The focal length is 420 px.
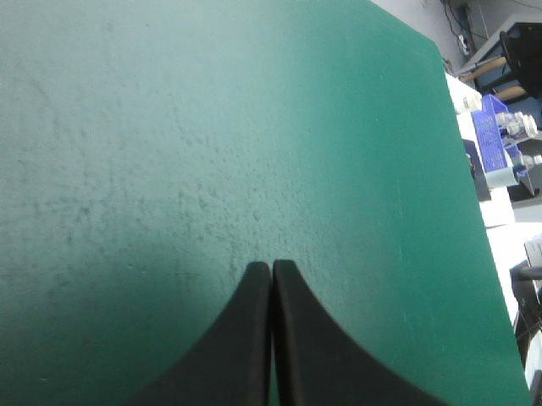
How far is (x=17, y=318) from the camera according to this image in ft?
0.734

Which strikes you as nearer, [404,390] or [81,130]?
[404,390]

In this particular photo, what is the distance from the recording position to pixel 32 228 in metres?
0.239

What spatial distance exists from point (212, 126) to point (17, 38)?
0.497ft

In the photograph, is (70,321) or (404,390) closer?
(404,390)

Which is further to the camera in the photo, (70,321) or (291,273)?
(70,321)

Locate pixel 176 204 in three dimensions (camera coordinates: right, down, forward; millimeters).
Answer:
(-69, 17, 316)

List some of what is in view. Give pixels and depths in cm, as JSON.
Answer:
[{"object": "teal-green cover", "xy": [212, 127], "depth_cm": 36.0}]

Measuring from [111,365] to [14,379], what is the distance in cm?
5.3

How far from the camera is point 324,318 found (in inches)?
3.36

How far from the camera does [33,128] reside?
0.251 metres

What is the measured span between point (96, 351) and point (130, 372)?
0.027m

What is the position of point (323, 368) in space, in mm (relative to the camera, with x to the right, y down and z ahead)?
(9, 30, 68)

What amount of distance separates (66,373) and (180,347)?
0.075 m

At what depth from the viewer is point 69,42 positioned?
279 millimetres

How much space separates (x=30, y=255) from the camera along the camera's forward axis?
23.5 cm

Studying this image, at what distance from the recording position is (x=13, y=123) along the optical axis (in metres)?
0.244

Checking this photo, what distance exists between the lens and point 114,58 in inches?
11.91
